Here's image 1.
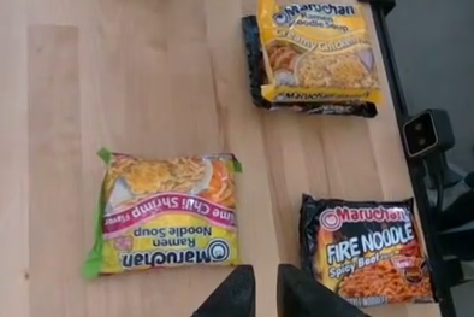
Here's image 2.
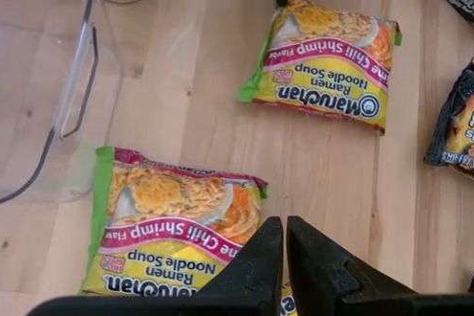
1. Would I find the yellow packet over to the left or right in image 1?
right
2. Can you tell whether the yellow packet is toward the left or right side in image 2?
right
